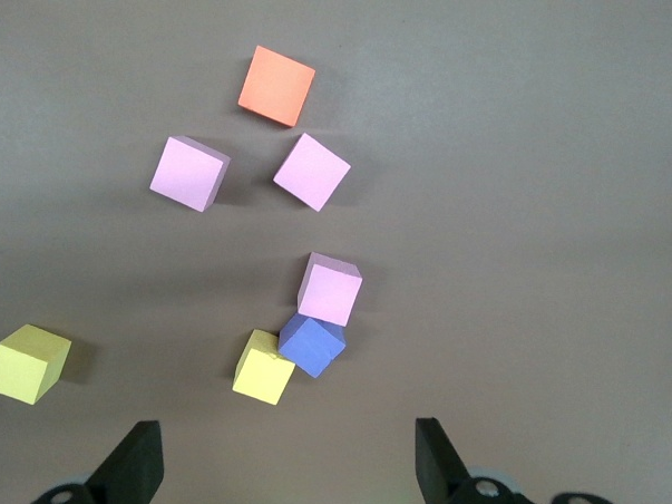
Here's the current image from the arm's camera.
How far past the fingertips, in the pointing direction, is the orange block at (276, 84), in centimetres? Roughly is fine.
29

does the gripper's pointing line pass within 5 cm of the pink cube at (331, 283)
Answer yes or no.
Yes

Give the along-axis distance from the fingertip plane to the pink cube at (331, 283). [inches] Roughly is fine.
13

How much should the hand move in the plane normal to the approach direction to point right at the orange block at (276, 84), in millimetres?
left: 28, up: 213

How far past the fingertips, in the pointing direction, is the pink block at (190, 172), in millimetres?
300

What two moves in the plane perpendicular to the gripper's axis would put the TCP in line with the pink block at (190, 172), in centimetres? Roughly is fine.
left: 12, up: 13

